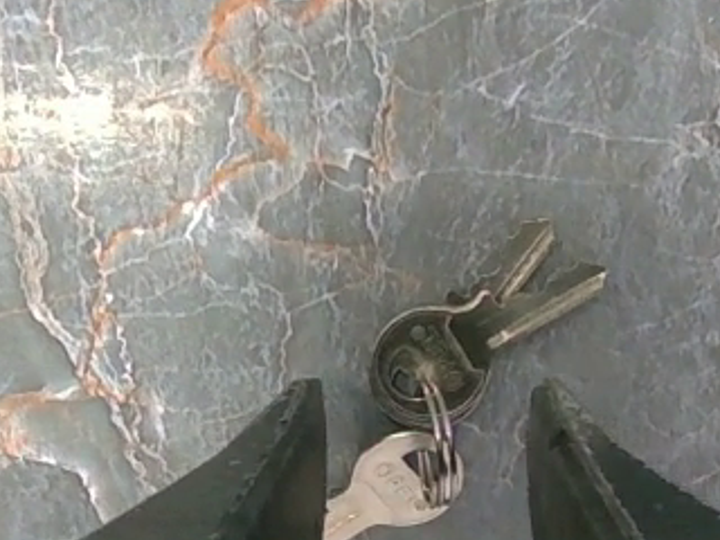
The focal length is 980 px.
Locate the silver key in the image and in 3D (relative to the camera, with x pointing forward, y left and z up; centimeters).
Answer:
[460,349], at (15.6, -1.6, -1.3)

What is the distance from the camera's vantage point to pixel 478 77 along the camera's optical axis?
14.6cm

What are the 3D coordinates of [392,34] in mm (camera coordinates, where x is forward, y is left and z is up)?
(144, -5, 35)

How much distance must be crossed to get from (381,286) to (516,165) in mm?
29

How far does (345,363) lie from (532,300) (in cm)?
3.2

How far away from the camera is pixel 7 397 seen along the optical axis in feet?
0.524

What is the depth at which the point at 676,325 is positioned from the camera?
157mm

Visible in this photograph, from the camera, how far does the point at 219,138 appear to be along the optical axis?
14.8cm

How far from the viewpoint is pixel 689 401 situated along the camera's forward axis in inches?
6.35

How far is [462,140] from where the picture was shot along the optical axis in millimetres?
148

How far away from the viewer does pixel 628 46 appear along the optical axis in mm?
144

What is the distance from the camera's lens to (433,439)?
161mm

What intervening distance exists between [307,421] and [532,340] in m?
0.049

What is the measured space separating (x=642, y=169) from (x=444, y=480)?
6.1 cm

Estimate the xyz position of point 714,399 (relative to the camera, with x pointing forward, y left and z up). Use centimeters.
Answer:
(16.1, -6.1, -2.2)
